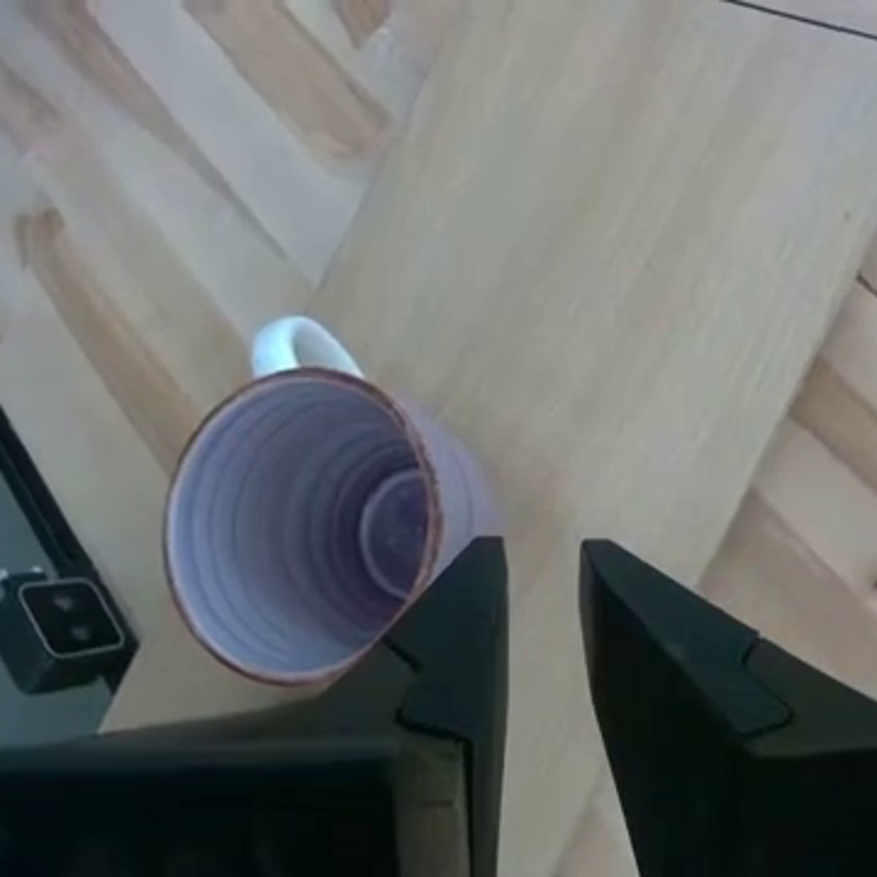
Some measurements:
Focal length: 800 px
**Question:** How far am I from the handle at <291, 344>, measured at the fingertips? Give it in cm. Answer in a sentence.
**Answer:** The fingertips are 17 cm from the handle at <291, 344>.

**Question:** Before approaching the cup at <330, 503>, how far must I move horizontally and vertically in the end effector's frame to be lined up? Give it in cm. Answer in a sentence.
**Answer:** To line the gripper up with the cup at <330, 503> in its own frame, it should move 7 cm to the left and 7 cm down.

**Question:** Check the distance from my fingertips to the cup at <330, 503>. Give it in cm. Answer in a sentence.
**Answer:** I'd put it at 19 cm.

